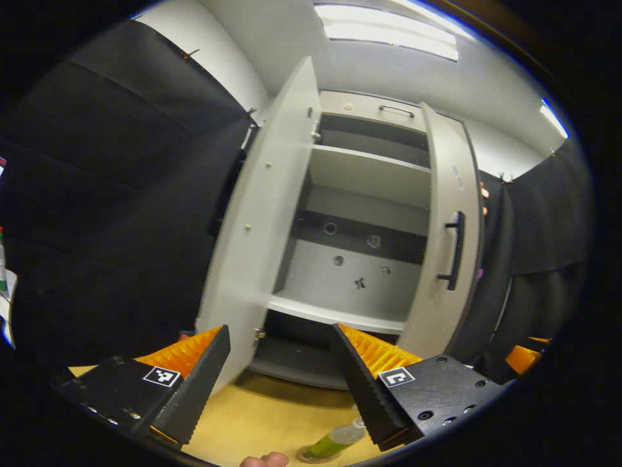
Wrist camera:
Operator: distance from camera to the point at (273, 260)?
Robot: 369mm
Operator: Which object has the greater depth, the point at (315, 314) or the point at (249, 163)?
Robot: the point at (315, 314)
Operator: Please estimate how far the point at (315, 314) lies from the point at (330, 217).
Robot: 388mm
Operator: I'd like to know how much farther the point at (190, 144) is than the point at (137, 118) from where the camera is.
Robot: 365mm
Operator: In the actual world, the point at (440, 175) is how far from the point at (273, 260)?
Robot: 423mm
